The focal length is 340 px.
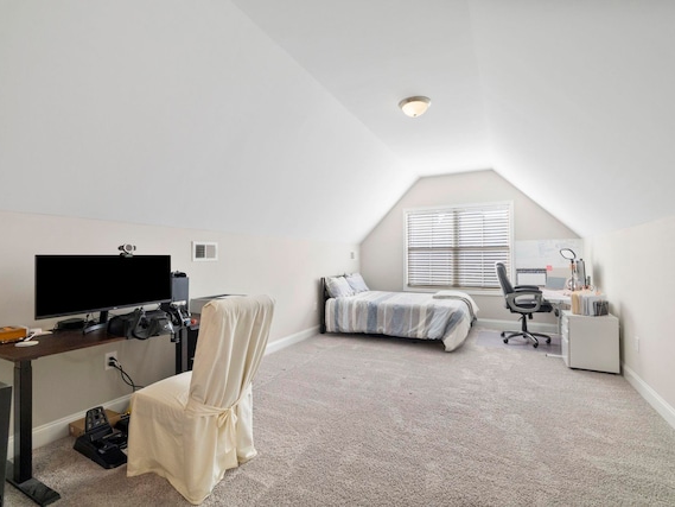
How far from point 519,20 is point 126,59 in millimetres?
2102

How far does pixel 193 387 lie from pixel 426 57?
8.55 feet

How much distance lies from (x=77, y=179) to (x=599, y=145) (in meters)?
3.51

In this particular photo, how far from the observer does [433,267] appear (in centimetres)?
614

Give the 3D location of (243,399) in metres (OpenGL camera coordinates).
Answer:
(-0.55, -0.85, -2.02)

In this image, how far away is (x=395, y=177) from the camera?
17.7 ft

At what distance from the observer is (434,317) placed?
4.46 meters

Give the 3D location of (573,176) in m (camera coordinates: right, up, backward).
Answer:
(2.21, 0.72, -3.15)

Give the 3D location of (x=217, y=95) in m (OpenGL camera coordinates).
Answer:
(-0.82, 1.09, -2.37)

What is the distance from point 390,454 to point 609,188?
273cm

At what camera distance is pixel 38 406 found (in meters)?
2.24

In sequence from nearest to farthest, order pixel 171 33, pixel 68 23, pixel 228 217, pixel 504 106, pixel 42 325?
pixel 68 23 < pixel 171 33 < pixel 42 325 < pixel 504 106 < pixel 228 217

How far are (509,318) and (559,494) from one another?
4089mm

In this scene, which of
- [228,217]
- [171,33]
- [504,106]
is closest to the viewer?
[171,33]

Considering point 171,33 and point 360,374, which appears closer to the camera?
point 171,33

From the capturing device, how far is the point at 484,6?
5.90ft

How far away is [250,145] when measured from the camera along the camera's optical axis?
2873 mm

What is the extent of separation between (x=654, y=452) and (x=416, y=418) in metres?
1.42

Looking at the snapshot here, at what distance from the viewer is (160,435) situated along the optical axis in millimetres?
1843

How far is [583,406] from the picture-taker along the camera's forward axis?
2.68 metres

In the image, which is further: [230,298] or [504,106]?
[504,106]

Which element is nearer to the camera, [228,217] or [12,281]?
[12,281]

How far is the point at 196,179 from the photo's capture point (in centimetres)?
283
